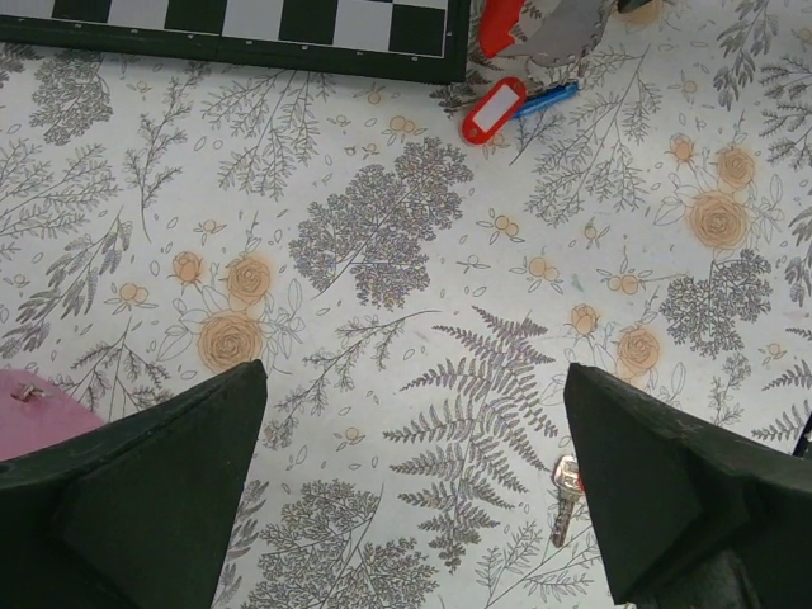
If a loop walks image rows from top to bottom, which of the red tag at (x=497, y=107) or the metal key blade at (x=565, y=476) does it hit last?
the metal key blade

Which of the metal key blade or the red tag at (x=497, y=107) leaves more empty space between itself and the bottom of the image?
the red tag

